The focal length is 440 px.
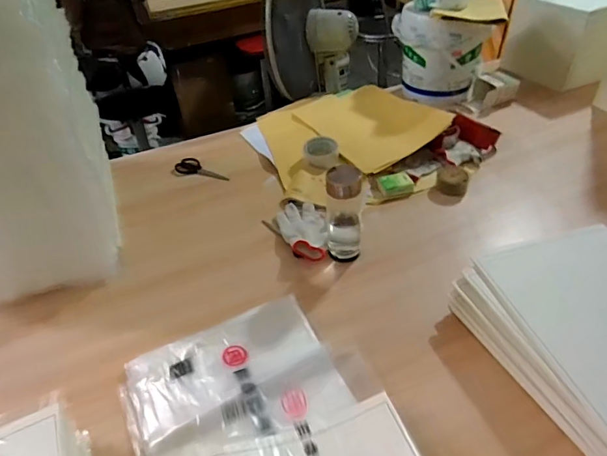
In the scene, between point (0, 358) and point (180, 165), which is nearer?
point (0, 358)

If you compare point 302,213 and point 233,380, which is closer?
point 233,380

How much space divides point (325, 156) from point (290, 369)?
22.84 inches

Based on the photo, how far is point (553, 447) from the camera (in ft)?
1.896

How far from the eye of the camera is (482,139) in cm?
110.9

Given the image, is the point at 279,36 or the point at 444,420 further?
the point at 279,36

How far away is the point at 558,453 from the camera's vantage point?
571 millimetres

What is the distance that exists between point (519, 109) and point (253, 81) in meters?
1.826

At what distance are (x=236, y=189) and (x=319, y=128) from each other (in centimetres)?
29.8

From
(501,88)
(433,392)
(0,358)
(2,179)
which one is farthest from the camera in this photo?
(501,88)

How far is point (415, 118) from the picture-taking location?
44.14 inches

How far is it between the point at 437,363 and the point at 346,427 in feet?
0.591

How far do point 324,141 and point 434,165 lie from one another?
273 mm

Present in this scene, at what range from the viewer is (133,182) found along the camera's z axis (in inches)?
43.49

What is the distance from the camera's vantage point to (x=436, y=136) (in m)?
1.047

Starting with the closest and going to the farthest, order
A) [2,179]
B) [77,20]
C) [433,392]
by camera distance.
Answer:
[433,392], [2,179], [77,20]

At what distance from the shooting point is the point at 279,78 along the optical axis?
1329 millimetres

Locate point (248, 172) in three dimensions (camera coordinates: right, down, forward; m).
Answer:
(-0.140, -0.142, 1.123)

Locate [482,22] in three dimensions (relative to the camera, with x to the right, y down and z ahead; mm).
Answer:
(450, -518, 1108)

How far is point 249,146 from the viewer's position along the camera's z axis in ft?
3.938

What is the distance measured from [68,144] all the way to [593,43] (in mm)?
1283

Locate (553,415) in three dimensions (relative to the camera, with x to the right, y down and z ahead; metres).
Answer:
(0.336, 0.252, 0.593)

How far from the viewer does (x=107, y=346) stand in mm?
858
